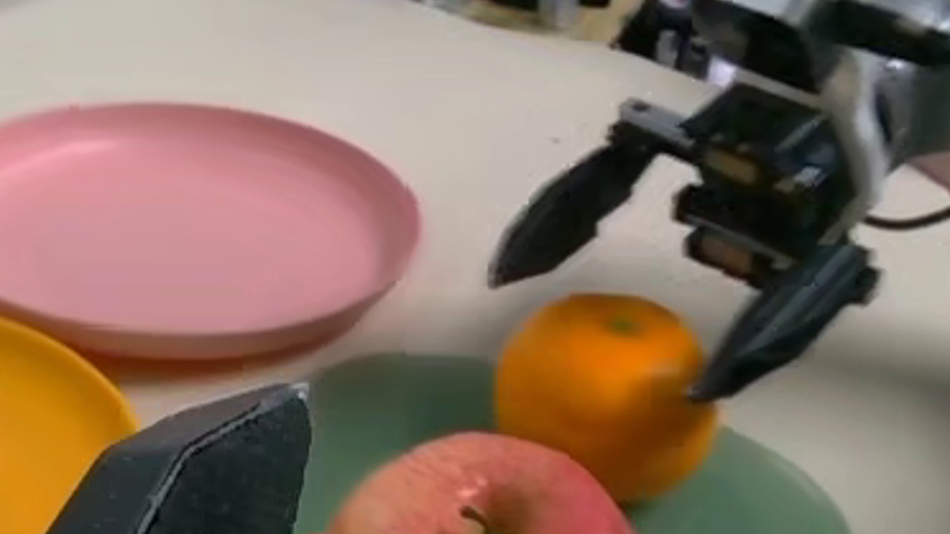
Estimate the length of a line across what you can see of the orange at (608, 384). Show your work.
True size ≈ 7.1 cm
Edges: (519, 332), (711, 445)
Apparent size = √((711 - 519)² + (445 - 332)²) = 223 px
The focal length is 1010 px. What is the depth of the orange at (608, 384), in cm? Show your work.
Distance from the camera = focal length × true size / apparent size = 1010 × 7.1 / 223 = 32.2 cm
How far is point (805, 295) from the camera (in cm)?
29.7
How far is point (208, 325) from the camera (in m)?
0.367
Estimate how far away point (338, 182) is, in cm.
47.2
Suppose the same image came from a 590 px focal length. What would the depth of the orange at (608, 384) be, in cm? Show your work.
Distance from the camera = focal length × true size / apparent size = 590 × 7.1 / 223 = 18.8 cm
